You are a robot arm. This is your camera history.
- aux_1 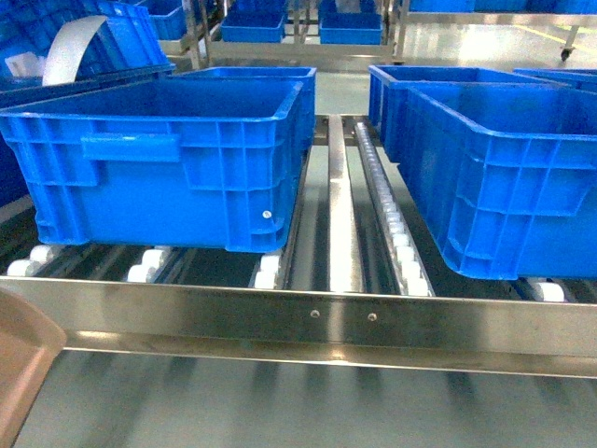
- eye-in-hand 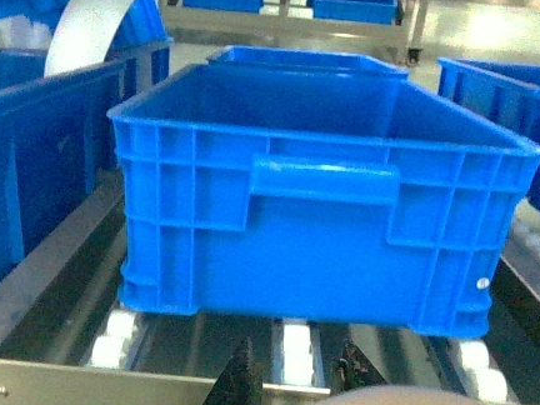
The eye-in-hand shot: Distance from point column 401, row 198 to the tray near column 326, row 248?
6.7cm
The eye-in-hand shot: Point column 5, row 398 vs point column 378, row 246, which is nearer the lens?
Point column 5, row 398
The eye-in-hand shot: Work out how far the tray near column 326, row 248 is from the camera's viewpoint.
38.6cm
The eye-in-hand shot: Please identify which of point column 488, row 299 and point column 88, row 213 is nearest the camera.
Point column 488, row 299
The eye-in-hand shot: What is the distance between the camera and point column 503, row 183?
36.4cm
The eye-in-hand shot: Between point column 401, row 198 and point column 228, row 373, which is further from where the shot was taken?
Point column 401, row 198
